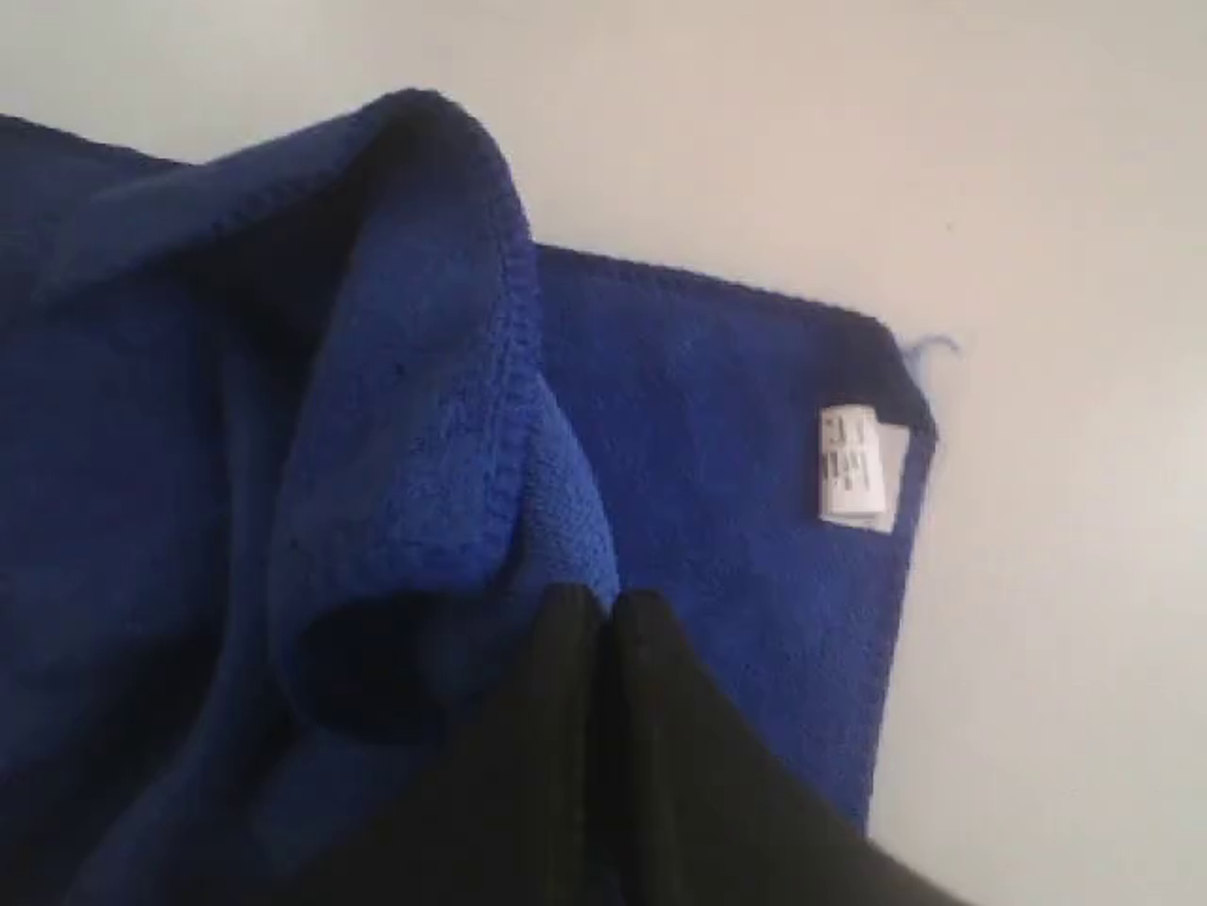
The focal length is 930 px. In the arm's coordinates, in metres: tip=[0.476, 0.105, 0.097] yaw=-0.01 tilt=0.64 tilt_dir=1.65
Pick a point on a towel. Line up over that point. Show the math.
Towel: pixel (202, 627)
Where the gripper would land: (614, 672)
Error right in the image ≈ -0.086 m
Error up in the image ≈ 0.007 m
Image right, in the arm's axes = (cos(yaw), sin(yaw)) = (cos(-0.01), sin(-0.01)) = (1.000, -0.010)
Image up, in the arm's axes = (-sin(yaw), cos(yaw)) = (0.010, 1.000)
Move = error right · image right + error up · image up = -0.086 · (1.000, -0.010) + 0.007 · (0.010, 1.000) = (-0.086, 0.008) m
Target = tip + move = (0.476, 0.105) + (-0.086, 0.008) = (0.390, 0.113) m
Length of the move = √((-0.086)² + 0.008²) = 0.086 m
Lined up before moving (within 0.02 m)? 0.086 ≥ 0.02, so no
